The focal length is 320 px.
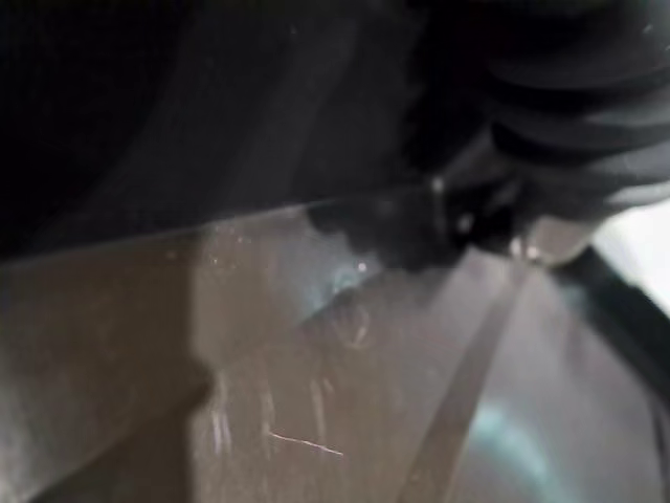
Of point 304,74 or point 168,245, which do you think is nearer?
point 304,74

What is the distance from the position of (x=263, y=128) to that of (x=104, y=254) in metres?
0.083

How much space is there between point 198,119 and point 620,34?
109 millimetres

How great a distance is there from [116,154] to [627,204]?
187 millimetres

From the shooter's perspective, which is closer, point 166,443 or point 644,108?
point 644,108

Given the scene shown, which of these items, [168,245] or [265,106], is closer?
[265,106]

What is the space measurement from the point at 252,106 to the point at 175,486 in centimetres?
12.6

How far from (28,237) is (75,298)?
0.080ft

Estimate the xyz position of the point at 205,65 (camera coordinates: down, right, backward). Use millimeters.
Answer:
(-76, -54, -124)

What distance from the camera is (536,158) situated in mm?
109

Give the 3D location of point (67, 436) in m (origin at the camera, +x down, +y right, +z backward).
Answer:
(0.054, -0.085, -0.097)

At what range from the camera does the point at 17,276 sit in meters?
0.102

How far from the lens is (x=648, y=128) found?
0.082m

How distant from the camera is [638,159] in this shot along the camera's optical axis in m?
0.093

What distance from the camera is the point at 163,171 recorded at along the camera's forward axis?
13.2 cm

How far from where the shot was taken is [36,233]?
10.7 cm

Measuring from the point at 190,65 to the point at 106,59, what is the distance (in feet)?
0.140

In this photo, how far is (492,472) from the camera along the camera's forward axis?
12.1 centimetres

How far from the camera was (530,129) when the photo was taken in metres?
0.106

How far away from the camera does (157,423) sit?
0.369 feet

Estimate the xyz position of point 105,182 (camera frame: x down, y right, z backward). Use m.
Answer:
(-0.029, -0.091, -0.120)
